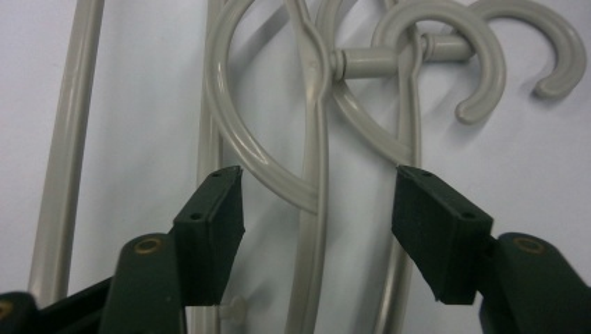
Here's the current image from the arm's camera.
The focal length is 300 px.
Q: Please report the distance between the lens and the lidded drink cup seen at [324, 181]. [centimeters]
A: can't see any lidded drink cup
